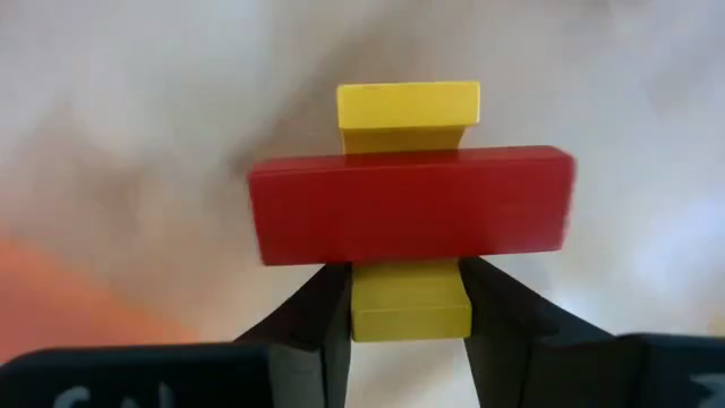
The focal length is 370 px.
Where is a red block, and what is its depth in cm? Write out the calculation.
Pixel: (459, 203)
Endpoints: (254, 212), (568, 198)
Size in the image = √((568 - 254)² + (212 - 198)²) = 314 px
Real size ≈ 7.6 cm
Distance = focal length × real size / size in the image = 370 × 7.6 / 314 = 9.0 cm
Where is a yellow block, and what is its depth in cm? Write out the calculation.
Pixel: (411, 304)
Endpoints: (352, 304), (467, 297)
Size in the image = √((467 - 352)² + (304 - 297)²) = 115 px
Real size ≈ 2.8 cm
Distance = focal length × real size / size in the image = 370 × 2.8 / 115 = 9.0 cm
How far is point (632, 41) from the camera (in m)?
0.110
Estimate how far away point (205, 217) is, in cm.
11.8
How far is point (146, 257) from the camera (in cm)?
12.2
